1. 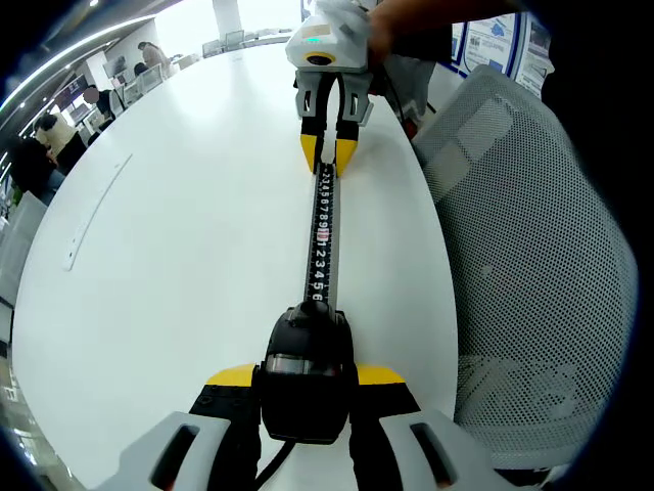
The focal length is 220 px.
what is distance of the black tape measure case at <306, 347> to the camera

About 92 mm

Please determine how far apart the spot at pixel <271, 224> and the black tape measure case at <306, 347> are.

About 156 mm

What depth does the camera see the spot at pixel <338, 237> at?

About 209 mm

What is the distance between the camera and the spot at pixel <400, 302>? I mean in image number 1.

About 180 mm

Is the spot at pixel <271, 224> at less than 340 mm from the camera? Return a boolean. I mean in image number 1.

True

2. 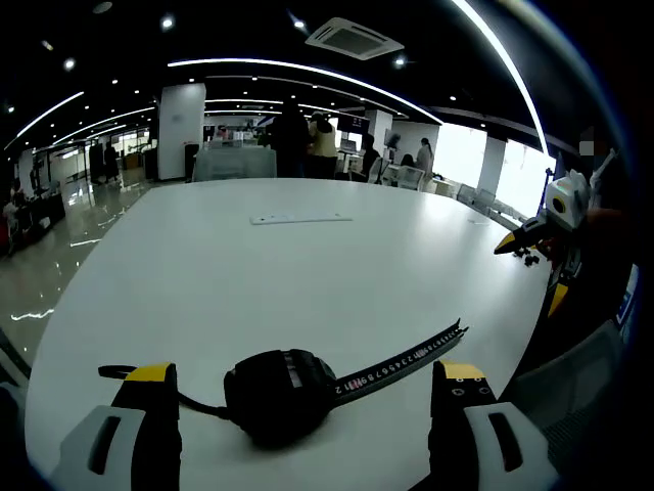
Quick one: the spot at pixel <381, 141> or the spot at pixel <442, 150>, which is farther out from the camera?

The spot at pixel <381, 141>

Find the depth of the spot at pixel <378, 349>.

About 240 mm

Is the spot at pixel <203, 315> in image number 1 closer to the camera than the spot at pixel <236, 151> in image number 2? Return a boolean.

True

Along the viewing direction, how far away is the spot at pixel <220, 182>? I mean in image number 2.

About 837 mm

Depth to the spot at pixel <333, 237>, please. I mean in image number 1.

About 204 mm

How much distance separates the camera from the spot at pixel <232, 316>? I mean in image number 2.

About 259 mm

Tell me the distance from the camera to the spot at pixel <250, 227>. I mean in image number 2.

About 481 mm

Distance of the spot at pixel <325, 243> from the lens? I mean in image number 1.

About 200 mm

